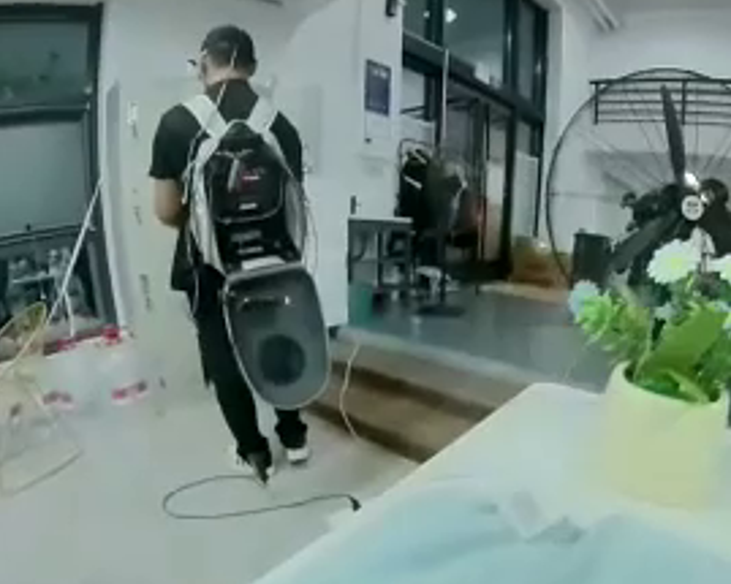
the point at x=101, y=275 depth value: 263 centimeters
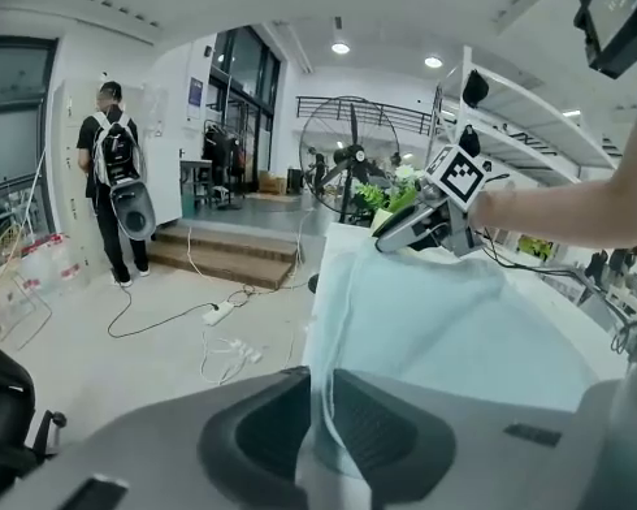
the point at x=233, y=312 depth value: 122 centimeters
